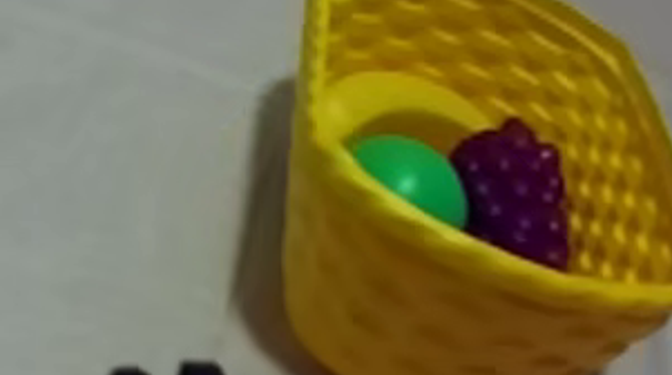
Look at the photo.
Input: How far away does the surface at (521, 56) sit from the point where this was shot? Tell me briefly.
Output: 0.452 meters or so.
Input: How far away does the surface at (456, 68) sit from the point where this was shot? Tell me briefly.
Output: 0.458 meters or so.
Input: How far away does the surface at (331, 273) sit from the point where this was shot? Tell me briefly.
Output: 0.300 meters or so.
